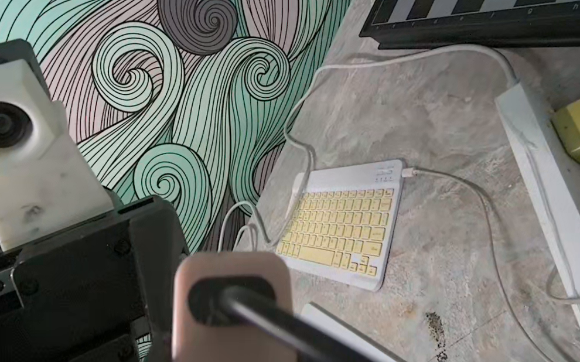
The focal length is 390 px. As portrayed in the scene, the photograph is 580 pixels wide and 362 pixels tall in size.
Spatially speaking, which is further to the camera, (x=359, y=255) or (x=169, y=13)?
(x=169, y=13)

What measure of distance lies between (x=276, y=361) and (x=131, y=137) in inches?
29.38

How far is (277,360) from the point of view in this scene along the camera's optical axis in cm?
7.9

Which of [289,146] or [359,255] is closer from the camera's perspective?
[359,255]

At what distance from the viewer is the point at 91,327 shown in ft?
0.59

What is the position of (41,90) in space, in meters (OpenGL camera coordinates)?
(-0.102, 0.034, -0.146)

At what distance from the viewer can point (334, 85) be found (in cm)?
72.9

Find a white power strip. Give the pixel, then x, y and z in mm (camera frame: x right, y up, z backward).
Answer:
[569,239], at (176, -32, -291)

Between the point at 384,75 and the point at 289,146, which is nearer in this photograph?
the point at 384,75

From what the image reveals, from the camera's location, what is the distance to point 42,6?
24.46 inches

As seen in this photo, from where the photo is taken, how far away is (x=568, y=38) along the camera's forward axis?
15.01 inches

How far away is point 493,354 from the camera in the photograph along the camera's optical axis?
1.171ft

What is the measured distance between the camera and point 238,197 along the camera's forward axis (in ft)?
2.85

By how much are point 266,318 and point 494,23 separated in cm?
43.2

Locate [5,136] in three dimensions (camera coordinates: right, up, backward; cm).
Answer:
(-11.6, 1.6, -14.4)

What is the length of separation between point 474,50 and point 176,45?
51.4cm

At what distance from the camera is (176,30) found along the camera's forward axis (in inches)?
28.50

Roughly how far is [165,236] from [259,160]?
698 mm

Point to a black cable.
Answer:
(352, 359)
